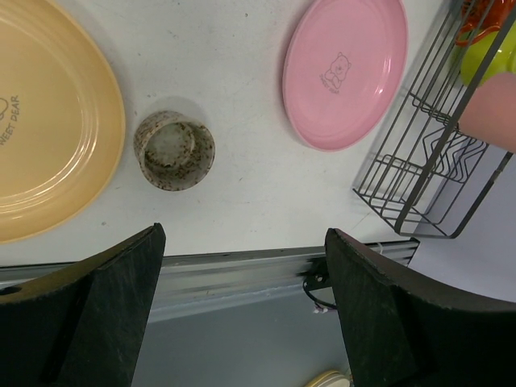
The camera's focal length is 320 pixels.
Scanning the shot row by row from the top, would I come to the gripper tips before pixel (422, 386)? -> yep
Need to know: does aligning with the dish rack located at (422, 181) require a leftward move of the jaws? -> nope
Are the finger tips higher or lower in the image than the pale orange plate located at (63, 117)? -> lower
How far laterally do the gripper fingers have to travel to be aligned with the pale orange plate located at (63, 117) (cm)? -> left by 15.5 centimetres
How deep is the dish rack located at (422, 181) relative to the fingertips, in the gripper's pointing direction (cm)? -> about 21.0 centimetres
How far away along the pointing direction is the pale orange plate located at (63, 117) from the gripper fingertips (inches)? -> about 5.1 inches
